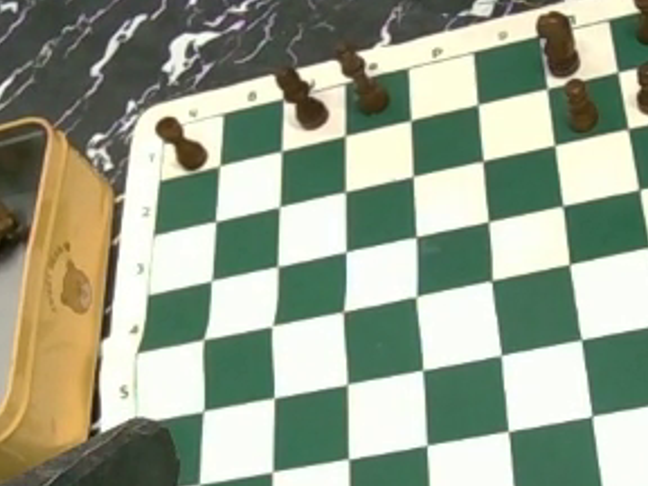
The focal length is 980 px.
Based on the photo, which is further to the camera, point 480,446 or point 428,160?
point 428,160

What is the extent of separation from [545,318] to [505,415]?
0.049 m

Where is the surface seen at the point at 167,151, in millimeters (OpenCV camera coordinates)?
(-86, -50, 583)

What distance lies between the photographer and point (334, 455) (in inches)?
17.28

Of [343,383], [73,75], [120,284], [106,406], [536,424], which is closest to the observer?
[536,424]

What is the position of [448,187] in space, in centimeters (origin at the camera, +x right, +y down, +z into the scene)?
(6.4, -2.7, 49.2)

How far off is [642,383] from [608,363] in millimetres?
18

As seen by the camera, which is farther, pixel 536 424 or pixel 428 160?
pixel 428 160

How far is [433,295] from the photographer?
0.462 meters

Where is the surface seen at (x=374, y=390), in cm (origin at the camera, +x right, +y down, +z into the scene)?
(2.4, 6.8, 44.8)

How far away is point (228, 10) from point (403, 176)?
7.48 inches

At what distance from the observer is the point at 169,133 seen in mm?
549

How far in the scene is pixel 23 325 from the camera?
1.556 feet

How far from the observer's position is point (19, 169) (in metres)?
0.587

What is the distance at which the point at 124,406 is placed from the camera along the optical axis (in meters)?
0.499

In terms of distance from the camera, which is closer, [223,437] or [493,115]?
[223,437]

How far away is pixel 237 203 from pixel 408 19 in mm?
144

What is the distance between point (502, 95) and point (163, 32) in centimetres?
23.6

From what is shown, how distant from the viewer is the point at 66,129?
2.056 ft

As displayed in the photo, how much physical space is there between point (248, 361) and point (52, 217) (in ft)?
0.395

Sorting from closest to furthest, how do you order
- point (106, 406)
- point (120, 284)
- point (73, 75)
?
point (106, 406) → point (120, 284) → point (73, 75)

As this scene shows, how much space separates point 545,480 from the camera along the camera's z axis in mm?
394

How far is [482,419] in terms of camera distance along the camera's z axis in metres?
0.419
